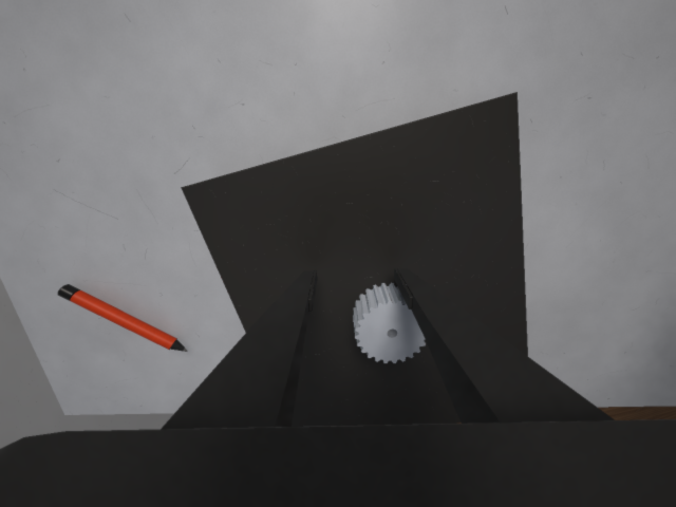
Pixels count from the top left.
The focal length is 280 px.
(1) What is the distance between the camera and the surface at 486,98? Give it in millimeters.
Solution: Approx. 184 mm
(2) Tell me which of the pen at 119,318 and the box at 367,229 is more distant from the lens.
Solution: The pen
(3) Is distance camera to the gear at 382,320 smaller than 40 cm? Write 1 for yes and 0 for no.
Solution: 1
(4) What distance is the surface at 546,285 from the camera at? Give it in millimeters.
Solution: Approx. 230 mm
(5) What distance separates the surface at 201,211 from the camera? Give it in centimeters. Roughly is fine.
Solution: Approx. 17 cm
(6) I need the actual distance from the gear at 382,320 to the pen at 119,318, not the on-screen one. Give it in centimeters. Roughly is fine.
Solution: Approx. 21 cm
